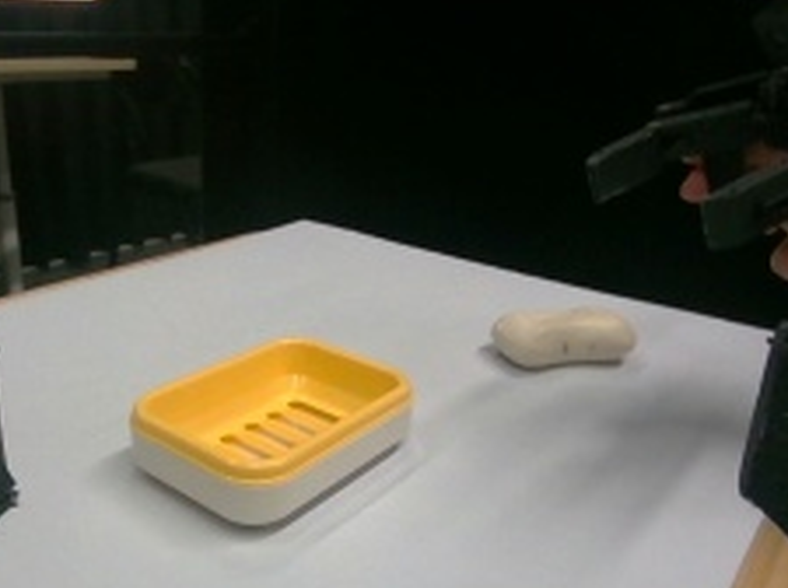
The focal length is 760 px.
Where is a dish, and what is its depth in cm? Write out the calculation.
Location: (271, 425)
Edges: (159, 478), (406, 379)
Size in pixels = √((406 − 159)² + (478 − 379)²) = 266 px
Physical size ≈ 13.5 cm
Distance from the camera = focal length × physical size / size in pixels = 760 × 13.5 / 266 = 38.6 cm
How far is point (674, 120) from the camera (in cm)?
37.9
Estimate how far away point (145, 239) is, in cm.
247.0
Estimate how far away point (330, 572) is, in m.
0.31
